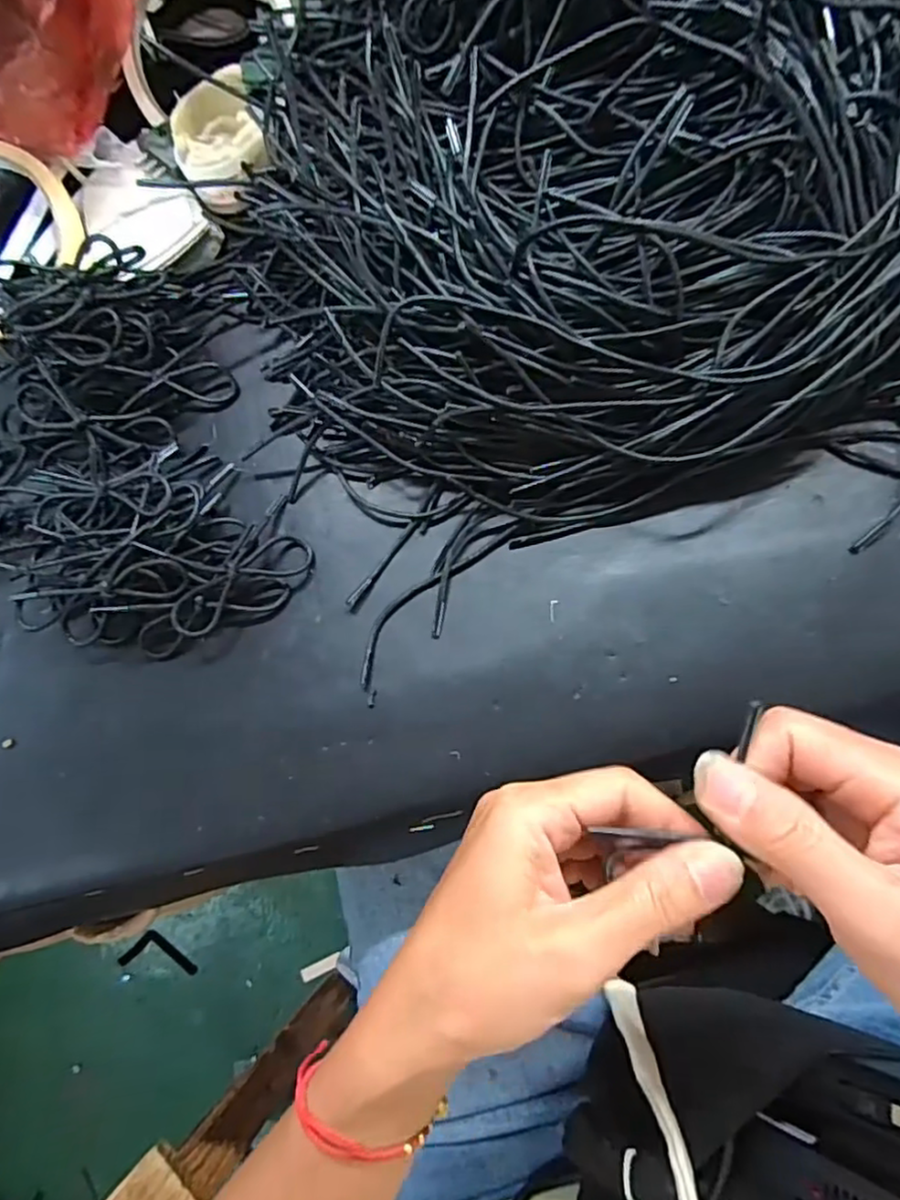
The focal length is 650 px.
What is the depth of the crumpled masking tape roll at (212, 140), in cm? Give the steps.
Edges: (196, 85), (240, 209)
Real size ≈ 6.5 cm
Apparent size = √((240 - 196)² + (209 - 85)²) = 132 px
Distance = focal length · real size / apparent size = 650 · 6.5 / 132 = 32.0 cm
